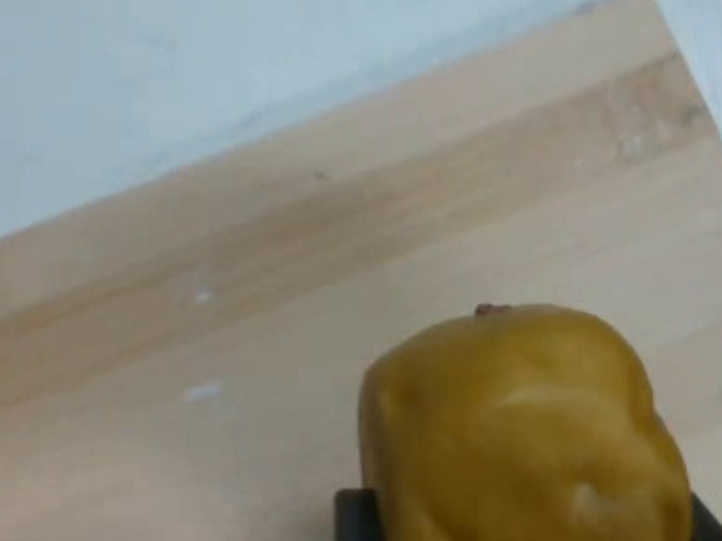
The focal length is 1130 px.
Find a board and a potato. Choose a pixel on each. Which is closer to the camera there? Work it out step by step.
Board: at (107, 422), depth ≈ 28.4 cm
Potato: at (534, 478), depth ≈ 15.4 cm
Comparison: 15.4 < 28.4
Closer to the camera: potato
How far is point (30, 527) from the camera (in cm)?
28.1
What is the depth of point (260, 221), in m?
0.292
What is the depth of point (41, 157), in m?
0.308
